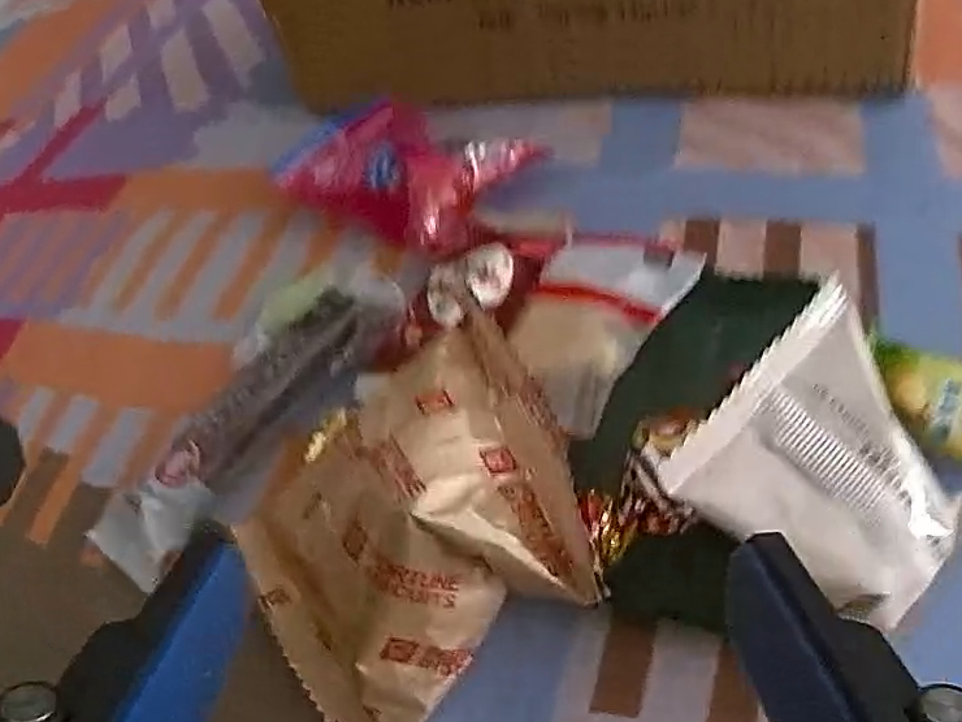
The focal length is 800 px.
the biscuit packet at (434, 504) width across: 0.050 m
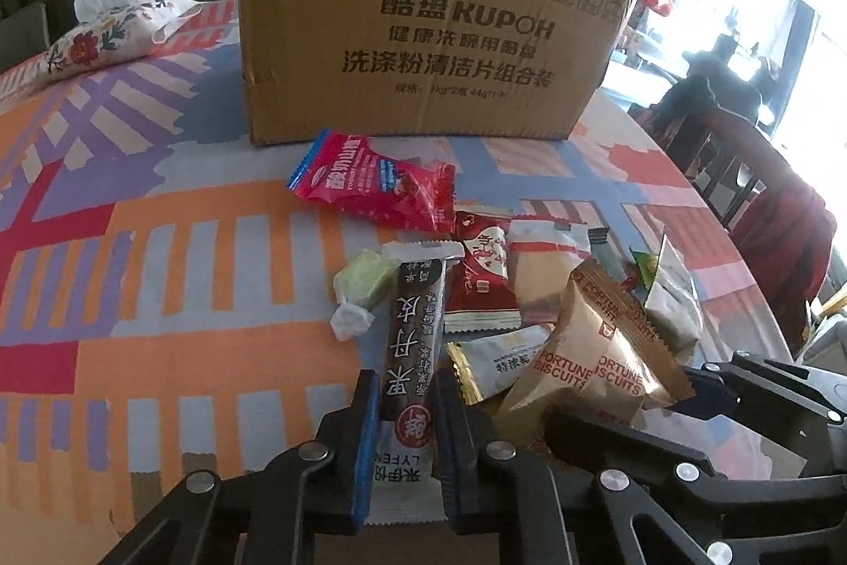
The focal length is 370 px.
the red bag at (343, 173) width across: 0.029 m
